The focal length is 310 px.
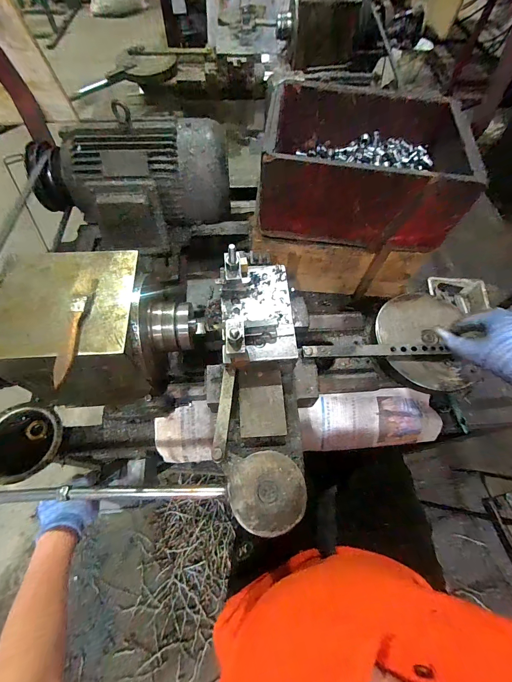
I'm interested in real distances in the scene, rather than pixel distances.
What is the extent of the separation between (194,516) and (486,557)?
1.060 metres

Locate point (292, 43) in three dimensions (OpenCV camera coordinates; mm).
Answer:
(112, -916, 948)

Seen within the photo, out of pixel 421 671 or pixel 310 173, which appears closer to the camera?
pixel 421 671

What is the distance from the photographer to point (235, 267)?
47.7 cm

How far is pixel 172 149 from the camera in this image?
56.0 centimetres

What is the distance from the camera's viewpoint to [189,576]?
1.058m

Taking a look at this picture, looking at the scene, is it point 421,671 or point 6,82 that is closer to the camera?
point 421,671

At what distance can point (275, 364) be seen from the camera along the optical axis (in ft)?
1.597

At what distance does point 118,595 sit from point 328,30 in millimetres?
1832

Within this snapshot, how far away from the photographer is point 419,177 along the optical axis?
0.471 metres

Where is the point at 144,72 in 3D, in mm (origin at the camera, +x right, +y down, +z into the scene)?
(-354, -851, 977)

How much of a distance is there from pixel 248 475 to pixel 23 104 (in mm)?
903

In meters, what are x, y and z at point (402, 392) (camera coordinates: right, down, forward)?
(0.280, 0.098, 0.590)

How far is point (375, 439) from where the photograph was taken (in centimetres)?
58.8

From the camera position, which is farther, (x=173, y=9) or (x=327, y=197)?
(x=173, y=9)

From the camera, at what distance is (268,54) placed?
1.056m

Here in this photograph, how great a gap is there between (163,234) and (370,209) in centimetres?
38.9

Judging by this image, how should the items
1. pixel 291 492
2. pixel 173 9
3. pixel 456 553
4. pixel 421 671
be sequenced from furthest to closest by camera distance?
pixel 173 9
pixel 456 553
pixel 291 492
pixel 421 671

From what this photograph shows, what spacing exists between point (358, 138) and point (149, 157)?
42.1 centimetres

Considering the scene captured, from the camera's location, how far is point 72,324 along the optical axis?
355 mm

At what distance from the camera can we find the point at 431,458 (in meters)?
1.287

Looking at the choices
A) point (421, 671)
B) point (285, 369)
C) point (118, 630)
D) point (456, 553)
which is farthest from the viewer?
point (456, 553)

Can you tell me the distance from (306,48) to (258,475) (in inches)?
45.27
